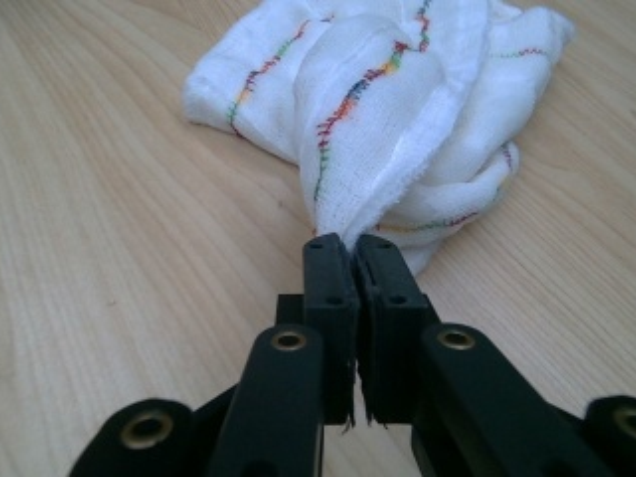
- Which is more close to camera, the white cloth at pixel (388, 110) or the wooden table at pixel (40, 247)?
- Of the two, the white cloth at pixel (388, 110) and the wooden table at pixel (40, 247), the one nearest the camera is the white cloth.
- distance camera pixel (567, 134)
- In this image, the depth of pixel (567, 134) is roughly 21.2 centimetres.
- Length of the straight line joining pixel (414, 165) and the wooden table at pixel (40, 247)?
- The distance of pixel (414, 165) from the wooden table at pixel (40, 247) is about 14.2 centimetres.
